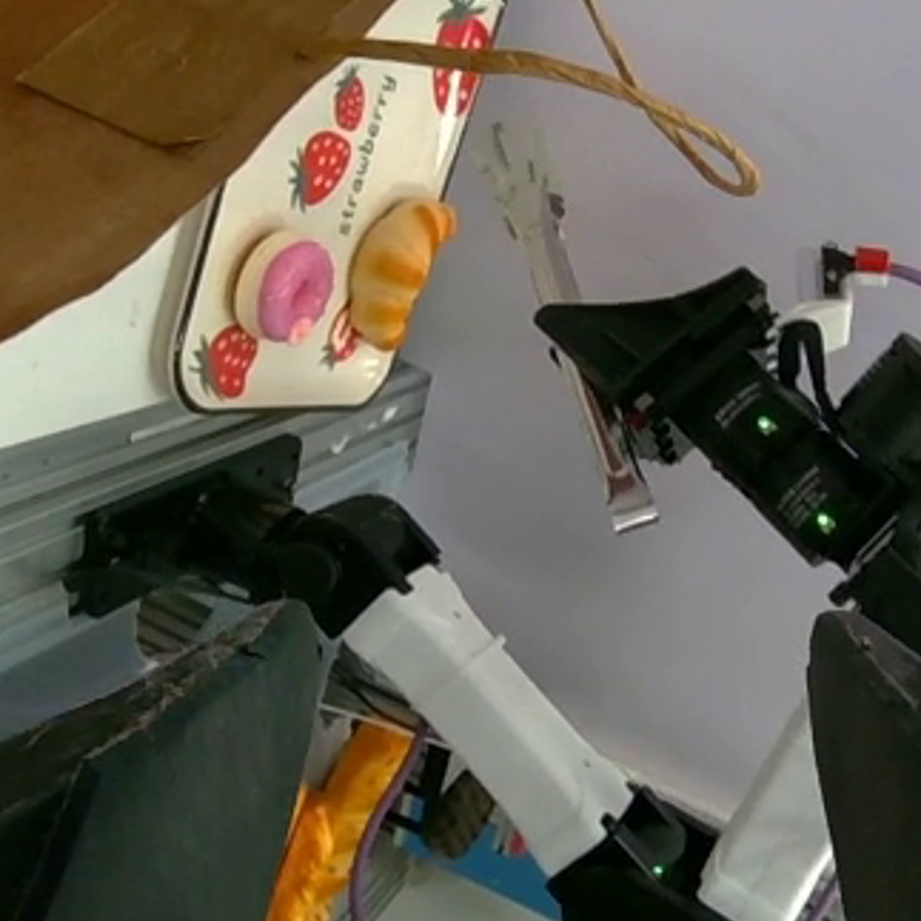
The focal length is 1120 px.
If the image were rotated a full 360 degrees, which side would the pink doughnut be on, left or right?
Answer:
left
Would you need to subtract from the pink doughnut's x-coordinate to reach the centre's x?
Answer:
no
